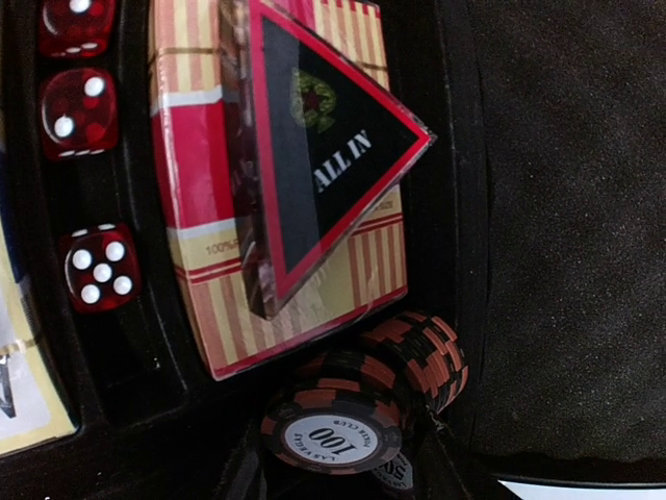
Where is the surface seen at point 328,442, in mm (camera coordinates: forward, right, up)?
(79, -2, -48)

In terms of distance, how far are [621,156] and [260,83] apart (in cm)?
11.6

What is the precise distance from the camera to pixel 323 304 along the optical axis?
89 millimetres

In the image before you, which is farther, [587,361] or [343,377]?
[587,361]

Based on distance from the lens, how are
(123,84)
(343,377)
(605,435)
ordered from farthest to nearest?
(605,435)
(343,377)
(123,84)

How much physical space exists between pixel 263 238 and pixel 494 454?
15.7 centimetres

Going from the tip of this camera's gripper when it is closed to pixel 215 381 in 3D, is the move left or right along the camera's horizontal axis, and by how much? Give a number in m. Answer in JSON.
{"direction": "left", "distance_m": 0.029}

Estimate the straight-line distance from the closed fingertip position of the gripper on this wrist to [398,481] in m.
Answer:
0.052

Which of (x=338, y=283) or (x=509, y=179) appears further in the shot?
(x=509, y=179)

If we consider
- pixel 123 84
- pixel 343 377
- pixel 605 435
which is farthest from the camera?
pixel 605 435

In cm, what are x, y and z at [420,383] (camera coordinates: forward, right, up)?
(9.3, 2.4, -3.8)

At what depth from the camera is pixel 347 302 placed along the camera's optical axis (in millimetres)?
94

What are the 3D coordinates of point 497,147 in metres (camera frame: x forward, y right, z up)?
(0.112, 0.057, 0.035)

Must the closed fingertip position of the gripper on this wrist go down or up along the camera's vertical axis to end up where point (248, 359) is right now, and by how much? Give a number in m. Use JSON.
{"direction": "up", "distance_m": 0.027}

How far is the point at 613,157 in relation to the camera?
9.3cm

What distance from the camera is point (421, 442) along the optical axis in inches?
2.86

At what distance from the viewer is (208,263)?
0.223 feet

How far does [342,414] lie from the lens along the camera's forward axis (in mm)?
75

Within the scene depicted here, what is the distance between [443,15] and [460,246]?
0.072m

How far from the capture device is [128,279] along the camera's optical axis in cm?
6.1

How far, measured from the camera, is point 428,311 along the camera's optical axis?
11.3 cm

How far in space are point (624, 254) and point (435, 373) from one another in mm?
82

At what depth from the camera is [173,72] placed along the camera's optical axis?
0.058m

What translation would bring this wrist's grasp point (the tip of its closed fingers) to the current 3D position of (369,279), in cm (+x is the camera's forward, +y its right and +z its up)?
(0.5, 0.8, 4.3)

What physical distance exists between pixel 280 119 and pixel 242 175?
13 mm

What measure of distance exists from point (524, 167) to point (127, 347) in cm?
13.1

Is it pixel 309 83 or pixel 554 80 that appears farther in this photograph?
pixel 554 80
